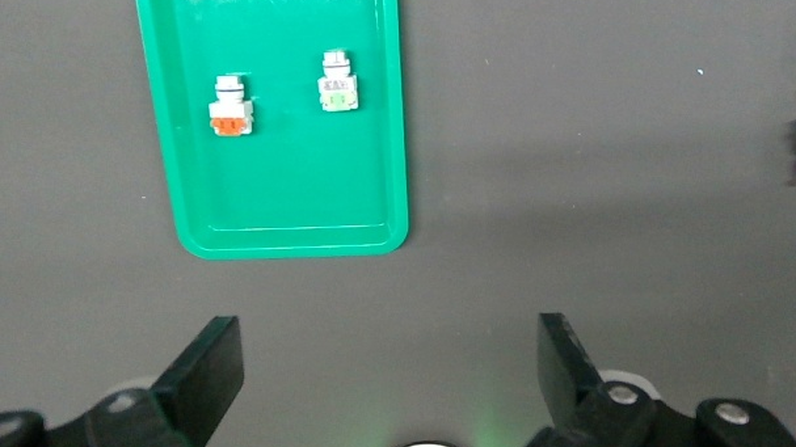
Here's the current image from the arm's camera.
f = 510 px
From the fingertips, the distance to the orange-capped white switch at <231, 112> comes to four hundred thirty-seven millimetres.
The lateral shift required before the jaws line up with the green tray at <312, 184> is one hundred eighteen millimetres to the left.
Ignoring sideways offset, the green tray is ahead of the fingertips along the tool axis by four hundred twenty-three millimetres.
